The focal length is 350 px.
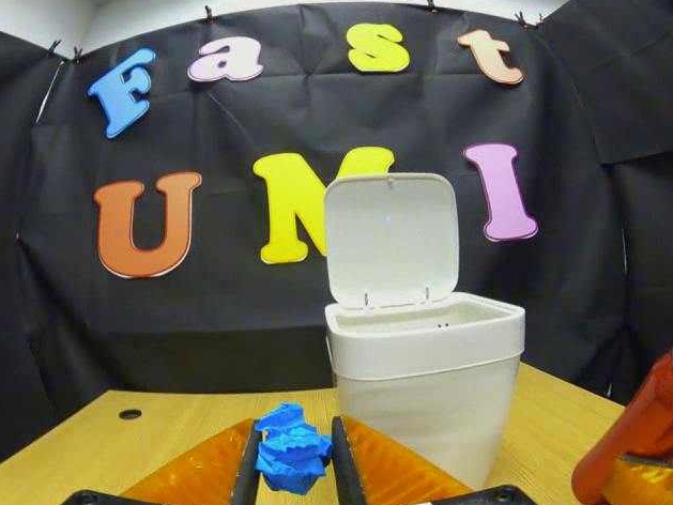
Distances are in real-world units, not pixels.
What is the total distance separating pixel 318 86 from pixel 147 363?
37.20 inches

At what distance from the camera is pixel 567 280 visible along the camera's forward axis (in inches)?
31.13

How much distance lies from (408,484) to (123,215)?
877mm

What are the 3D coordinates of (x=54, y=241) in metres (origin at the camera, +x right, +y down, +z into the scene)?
(-0.728, -0.053, 0.667)

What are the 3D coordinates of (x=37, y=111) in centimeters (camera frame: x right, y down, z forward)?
(-89.0, -53.4, 66.0)

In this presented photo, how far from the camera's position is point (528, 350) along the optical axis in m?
0.82

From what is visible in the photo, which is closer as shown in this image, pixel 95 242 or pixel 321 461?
pixel 321 461

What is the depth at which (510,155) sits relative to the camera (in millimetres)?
839

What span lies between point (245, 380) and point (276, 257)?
0.34m

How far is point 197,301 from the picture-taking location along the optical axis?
73.0 centimetres

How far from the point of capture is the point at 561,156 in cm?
80.7

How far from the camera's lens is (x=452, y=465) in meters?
0.27

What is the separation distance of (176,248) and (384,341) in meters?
0.65

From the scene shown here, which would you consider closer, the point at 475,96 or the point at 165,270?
the point at 165,270

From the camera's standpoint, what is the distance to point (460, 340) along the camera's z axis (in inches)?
10.30

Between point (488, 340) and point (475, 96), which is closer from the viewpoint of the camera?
point (488, 340)

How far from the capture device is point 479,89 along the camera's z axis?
2.873 ft

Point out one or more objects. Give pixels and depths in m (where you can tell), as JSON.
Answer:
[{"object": "pop can", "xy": [653, 423]}, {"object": "crumpled paper", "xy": [292, 446], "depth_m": 0.109}, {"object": "bench", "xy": [71, 459], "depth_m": 0.329}, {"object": "garbage bin", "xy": [425, 384], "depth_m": 0.262}]
